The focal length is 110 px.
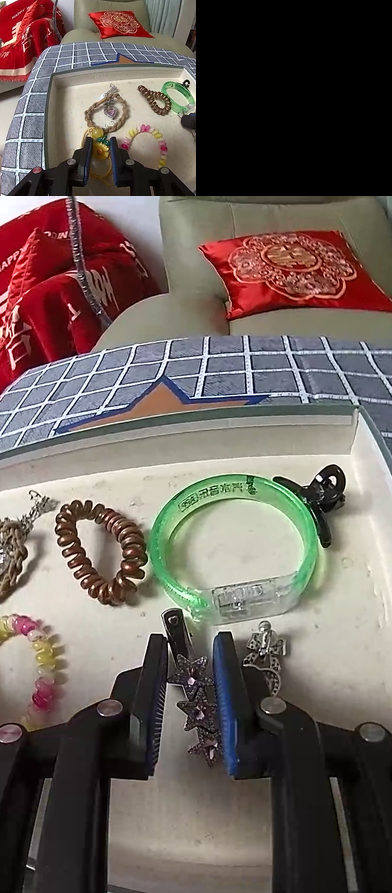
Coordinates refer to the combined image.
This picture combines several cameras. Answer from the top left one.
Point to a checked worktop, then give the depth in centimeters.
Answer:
(26, 114), 15.3 centimeters

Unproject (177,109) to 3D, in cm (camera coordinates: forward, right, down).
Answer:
(15.3, 13.1, 1.6)

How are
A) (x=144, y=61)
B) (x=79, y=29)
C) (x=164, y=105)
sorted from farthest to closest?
1. (x=79, y=29)
2. (x=144, y=61)
3. (x=164, y=105)

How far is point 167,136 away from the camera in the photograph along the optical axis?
130mm

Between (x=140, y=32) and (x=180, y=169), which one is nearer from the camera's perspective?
(x=180, y=169)

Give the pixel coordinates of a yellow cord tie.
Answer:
(100, 171)

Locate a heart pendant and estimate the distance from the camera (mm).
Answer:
[111,112], 150 mm

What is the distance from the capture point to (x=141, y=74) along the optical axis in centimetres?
20.5

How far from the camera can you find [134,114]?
6.11 inches

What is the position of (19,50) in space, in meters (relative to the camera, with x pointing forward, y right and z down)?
(0.605, -0.545, -0.350)

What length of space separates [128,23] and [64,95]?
83.9 centimetres

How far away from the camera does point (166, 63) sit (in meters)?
0.280

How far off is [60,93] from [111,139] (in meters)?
0.116

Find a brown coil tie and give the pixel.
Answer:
(155, 100)

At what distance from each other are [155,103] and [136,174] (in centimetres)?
11.9

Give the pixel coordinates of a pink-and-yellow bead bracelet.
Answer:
[146, 138]

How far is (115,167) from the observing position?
6.9 centimetres

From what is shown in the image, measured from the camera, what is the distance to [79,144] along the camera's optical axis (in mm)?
125

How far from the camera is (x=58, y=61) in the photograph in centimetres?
26.3

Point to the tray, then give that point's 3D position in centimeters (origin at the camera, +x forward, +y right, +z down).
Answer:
(81,77), at (18.6, -2.7, -3.5)

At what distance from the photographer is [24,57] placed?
0.589 m

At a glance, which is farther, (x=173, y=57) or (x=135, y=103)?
(x=173, y=57)
